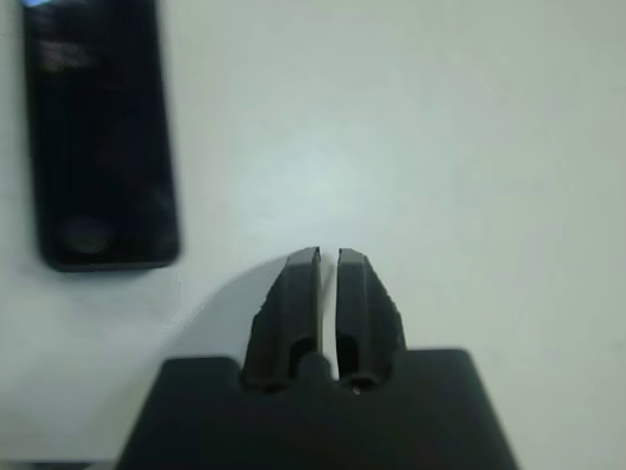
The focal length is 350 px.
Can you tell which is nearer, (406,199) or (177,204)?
(177,204)

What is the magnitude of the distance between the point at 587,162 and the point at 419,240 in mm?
147

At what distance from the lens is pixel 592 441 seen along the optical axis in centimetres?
18.8

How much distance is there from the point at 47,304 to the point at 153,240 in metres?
0.03

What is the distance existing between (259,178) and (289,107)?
0.083 feet

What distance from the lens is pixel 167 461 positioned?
4.6cm

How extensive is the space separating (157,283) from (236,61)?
0.220ft

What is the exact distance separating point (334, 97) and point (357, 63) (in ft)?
0.06

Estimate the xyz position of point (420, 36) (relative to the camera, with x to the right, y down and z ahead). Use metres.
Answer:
(0.043, -0.079, 0.148)

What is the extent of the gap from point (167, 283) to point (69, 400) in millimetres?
34

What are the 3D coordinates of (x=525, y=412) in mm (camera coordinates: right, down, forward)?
(103, 86, 160)

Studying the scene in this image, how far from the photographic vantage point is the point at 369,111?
13.1cm

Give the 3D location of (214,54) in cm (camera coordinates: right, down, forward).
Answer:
(-2.8, -5.0, 10.6)

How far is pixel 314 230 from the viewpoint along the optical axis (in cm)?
11.5

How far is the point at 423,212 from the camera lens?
140 millimetres

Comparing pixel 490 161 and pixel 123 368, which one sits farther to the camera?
pixel 490 161

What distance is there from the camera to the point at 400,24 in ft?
0.47

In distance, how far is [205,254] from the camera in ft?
0.32

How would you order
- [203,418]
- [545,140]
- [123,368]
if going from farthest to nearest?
[545,140], [123,368], [203,418]

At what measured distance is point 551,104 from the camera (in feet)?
0.64

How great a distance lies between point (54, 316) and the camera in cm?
8.1

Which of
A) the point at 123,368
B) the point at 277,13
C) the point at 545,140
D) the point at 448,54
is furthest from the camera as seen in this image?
the point at 545,140

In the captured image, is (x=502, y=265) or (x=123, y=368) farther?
(x=502, y=265)
